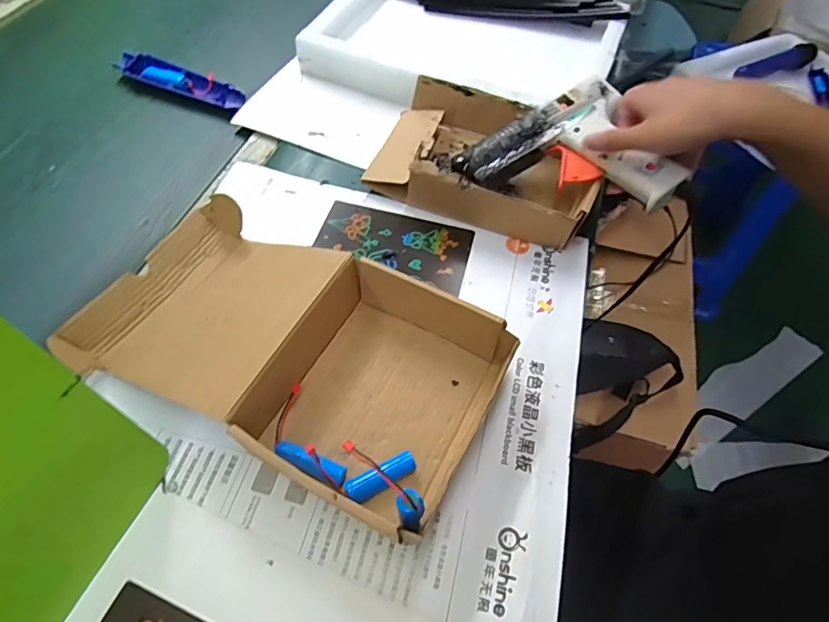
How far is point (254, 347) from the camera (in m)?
0.361
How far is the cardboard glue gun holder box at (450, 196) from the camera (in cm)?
52.2
